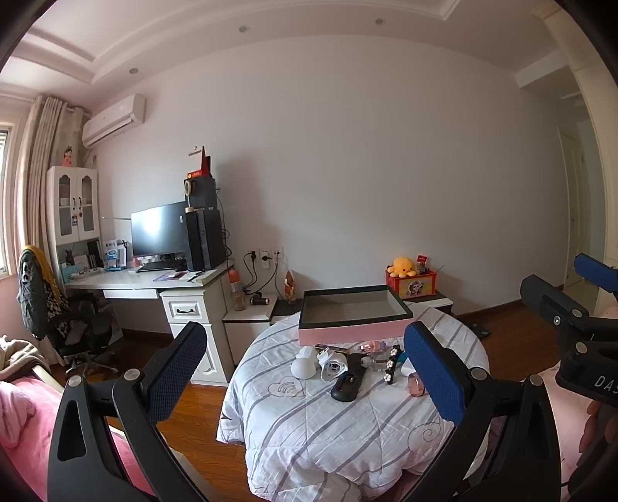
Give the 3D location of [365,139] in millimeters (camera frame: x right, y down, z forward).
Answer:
(446, -818, 1516)

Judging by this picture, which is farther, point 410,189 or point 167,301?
point 410,189

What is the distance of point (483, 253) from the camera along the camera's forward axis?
62.91 inches

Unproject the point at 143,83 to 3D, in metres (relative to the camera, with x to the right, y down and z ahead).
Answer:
(-1.538, -1.647, 1.458)

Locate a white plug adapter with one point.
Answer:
(332,367)

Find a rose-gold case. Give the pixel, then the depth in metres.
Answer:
(416,386), 0.328 metres

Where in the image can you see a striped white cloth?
(309, 433)

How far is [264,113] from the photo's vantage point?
1508 millimetres

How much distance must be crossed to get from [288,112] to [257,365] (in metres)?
1.64

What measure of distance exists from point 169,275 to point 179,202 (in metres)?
0.53

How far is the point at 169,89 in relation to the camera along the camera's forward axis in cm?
147.7

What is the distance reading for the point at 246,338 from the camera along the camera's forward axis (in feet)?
4.47

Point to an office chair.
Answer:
(73, 321)

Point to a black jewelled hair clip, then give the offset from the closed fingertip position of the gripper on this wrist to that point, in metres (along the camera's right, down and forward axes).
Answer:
[390,369], offset (0.163, 0.178, 0.252)

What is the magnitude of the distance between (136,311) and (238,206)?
1.42 m

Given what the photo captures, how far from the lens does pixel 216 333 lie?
1.24 metres

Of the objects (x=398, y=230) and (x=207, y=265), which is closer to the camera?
(x=207, y=265)

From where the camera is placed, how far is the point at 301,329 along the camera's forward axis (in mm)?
531

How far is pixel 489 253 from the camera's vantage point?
159.6 cm

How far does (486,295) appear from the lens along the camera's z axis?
165.5cm

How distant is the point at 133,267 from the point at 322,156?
5.821 feet
